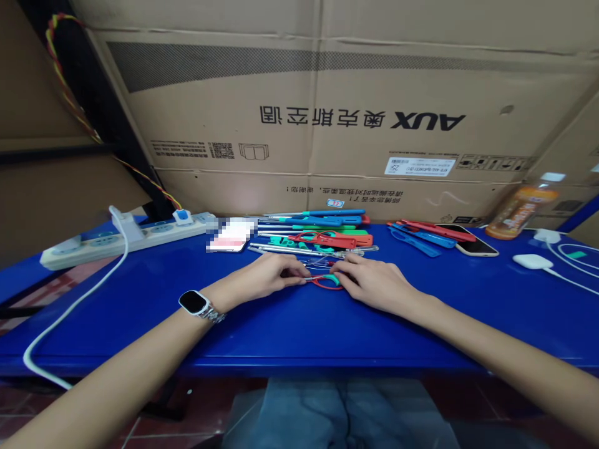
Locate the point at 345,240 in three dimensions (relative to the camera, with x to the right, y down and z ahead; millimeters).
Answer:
(103, 47, 436)

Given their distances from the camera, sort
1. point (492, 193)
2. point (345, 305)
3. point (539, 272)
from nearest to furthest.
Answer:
point (345, 305), point (539, 272), point (492, 193)

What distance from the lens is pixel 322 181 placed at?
0.47 m

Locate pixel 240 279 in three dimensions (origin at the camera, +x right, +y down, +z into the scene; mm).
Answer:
(-74, 94, 261)

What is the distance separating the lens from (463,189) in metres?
0.46

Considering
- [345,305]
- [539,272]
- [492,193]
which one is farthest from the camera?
[492,193]

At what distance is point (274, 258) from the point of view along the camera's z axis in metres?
0.29

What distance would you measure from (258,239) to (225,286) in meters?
0.21

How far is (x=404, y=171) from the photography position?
43.6 centimetres

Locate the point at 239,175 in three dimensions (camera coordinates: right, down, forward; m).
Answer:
(-0.136, -0.149, 0.472)

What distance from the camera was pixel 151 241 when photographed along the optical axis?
422 mm

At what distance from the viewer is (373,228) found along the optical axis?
53.1cm

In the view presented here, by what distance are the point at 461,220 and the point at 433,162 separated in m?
0.26

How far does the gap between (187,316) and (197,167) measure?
15.73 inches

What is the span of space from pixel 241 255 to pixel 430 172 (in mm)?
477

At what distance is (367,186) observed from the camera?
1.549 ft

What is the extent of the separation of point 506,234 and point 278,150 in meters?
0.61

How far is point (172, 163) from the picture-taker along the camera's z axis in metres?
0.46

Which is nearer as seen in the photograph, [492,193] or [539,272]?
[539,272]

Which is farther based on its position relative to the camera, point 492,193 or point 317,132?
point 492,193

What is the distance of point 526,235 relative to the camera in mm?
522

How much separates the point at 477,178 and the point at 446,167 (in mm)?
93
